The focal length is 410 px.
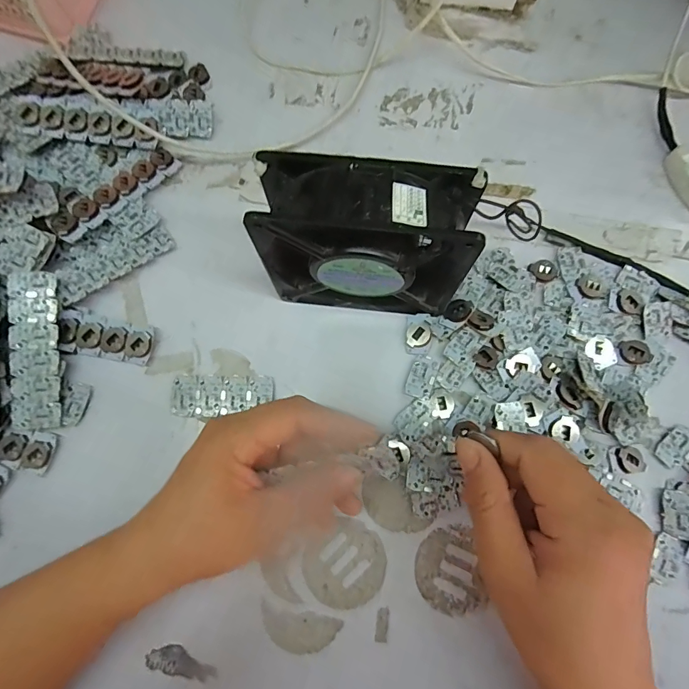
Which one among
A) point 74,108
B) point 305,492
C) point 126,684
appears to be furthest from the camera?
point 74,108

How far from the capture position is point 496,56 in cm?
36.6

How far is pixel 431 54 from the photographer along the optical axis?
0.363 metres

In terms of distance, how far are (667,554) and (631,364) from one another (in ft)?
0.404

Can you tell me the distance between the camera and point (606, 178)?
33.3 cm

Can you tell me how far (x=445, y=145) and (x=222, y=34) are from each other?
0.757 ft

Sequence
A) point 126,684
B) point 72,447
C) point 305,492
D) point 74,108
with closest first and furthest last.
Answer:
point 305,492
point 126,684
point 72,447
point 74,108

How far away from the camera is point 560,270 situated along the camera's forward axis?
31.1 cm

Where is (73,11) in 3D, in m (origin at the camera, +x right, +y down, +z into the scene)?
(-0.240, -0.295, 0.365)

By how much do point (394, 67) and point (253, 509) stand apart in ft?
1.213

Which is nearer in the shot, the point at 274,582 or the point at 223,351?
the point at 274,582

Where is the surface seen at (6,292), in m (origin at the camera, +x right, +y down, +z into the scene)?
(-0.233, -0.036, 0.285)

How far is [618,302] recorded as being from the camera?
0.975 ft

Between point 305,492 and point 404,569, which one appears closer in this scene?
point 305,492

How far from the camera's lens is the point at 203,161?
1.134 ft

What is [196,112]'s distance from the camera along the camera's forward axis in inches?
13.62

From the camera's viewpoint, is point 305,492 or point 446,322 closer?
point 305,492

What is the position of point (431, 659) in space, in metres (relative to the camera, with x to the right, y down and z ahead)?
(0.055, 0.199, 0.261)

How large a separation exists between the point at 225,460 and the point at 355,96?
1.047 ft

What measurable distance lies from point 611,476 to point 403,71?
36.0cm

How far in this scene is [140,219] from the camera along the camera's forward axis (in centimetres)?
32.2

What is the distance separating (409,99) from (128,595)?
40.5 centimetres

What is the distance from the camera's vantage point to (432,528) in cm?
27.4
